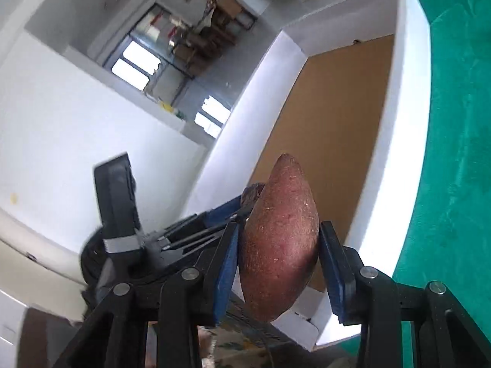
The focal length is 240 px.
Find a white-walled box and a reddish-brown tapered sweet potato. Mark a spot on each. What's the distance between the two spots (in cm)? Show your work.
White-walled box: pixel (385, 10), depth: about 28.4 cm
Reddish-brown tapered sweet potato: pixel (281, 230), depth: about 9.6 cm
Offset in the image plane: about 32.2 cm
Depth offset = 28.4 - 9.6 = 18.8 cm
Total distance = sqrt(offset in the image plane^2 + depth offset^2) = sqrt(32.2^2 + 18.8^2) = 37.3 cm
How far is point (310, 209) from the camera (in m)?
0.107
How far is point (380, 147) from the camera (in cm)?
15.5
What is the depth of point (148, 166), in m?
1.774
